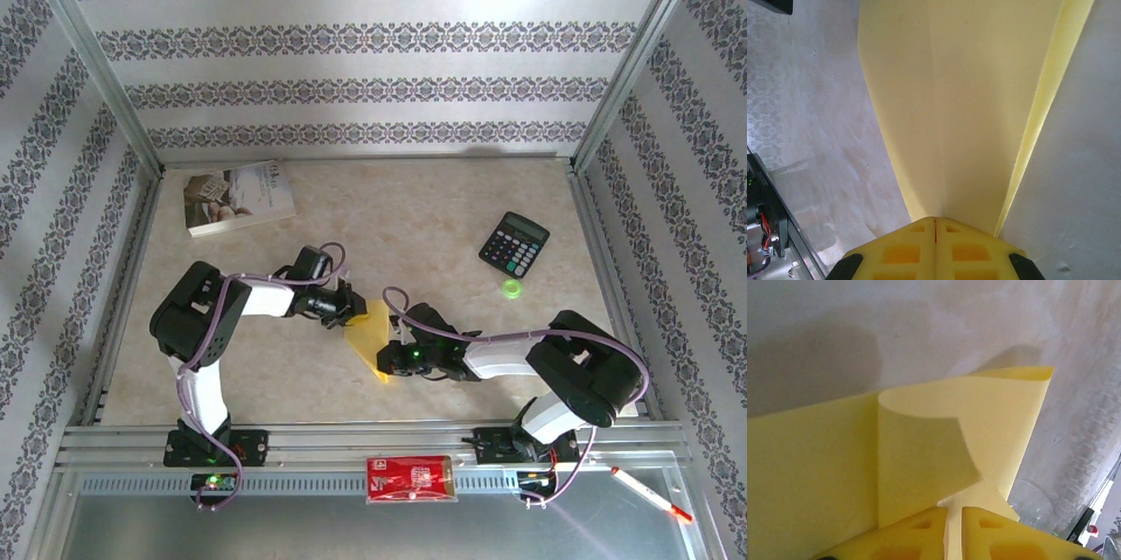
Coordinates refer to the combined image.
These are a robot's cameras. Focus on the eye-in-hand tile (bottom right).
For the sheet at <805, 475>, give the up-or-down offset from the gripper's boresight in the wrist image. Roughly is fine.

up 4 cm

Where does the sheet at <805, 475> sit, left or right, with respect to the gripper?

left

